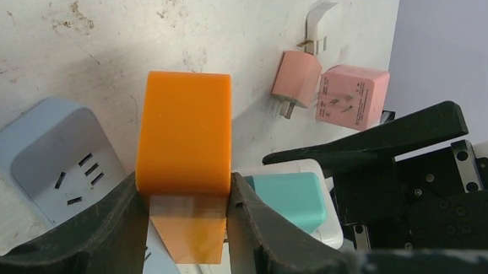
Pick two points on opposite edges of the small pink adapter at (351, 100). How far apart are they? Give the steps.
Physical span ≈ 6.9 cm
Opposite edges: (347, 126), (357, 66)
Apparent span = √((357 - 347)² + (126 - 66)²) = 61 px
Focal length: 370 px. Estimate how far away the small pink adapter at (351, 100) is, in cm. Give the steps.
Distance = focal length · physical span / apparent span = 370 · 6.9 / 61 = 41.9 cm
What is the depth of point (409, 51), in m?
0.686
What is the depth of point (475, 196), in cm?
20.7
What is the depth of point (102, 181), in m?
0.174
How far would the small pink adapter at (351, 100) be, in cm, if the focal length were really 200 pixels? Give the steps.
Distance = focal length · physical span / apparent span = 200 · 6.9 / 61 = 22.6 cm
